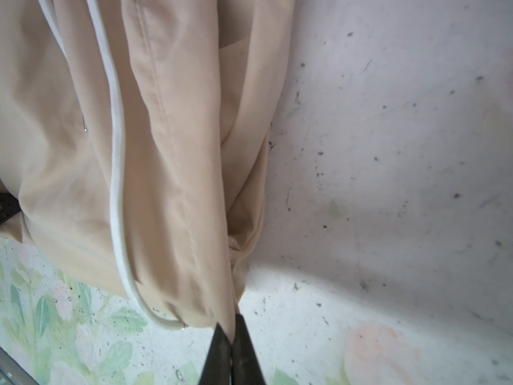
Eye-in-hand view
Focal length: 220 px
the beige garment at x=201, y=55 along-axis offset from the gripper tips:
4.6 cm
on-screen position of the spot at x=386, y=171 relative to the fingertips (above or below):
above
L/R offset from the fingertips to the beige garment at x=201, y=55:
left 1.1 cm
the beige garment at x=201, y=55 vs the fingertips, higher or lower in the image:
higher
